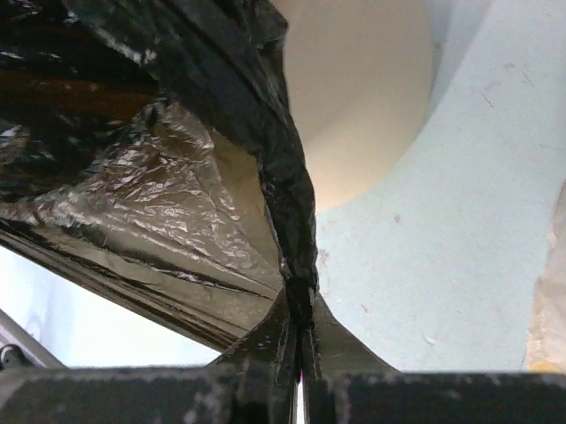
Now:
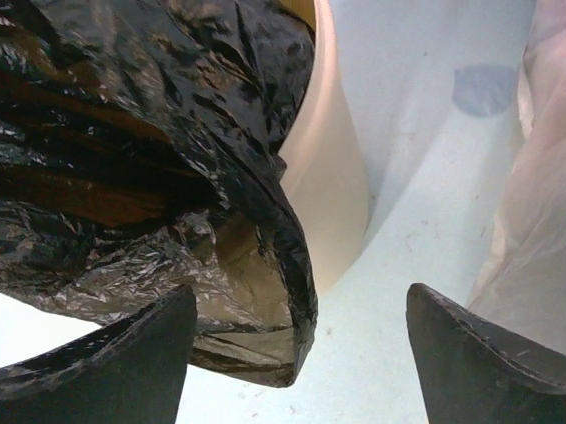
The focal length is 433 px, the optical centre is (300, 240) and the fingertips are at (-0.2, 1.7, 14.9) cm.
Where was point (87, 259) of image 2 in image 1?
[89, 158]
